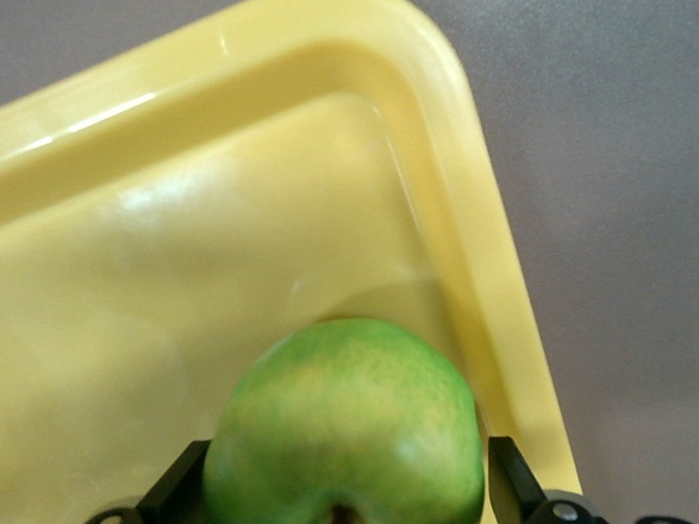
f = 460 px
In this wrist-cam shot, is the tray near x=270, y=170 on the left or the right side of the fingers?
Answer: Left.
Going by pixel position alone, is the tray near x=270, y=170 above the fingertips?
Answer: Yes.
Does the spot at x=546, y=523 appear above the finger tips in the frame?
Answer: No.
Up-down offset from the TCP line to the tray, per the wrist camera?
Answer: 96 mm up.
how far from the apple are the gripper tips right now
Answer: 63 mm.
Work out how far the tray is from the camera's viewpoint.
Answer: 146 mm.
